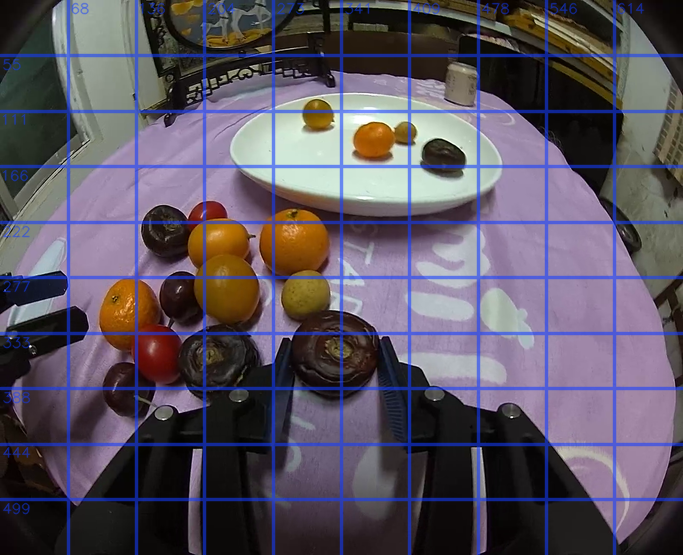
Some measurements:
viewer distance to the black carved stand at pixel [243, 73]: 44 cm
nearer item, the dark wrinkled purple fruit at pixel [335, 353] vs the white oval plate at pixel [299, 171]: the dark wrinkled purple fruit
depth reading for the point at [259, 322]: 14 cm
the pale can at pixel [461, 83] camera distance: 36 cm
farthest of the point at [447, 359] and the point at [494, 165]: the point at [494, 165]
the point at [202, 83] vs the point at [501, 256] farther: the point at [202, 83]
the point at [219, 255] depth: 13 cm
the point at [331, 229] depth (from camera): 18 cm
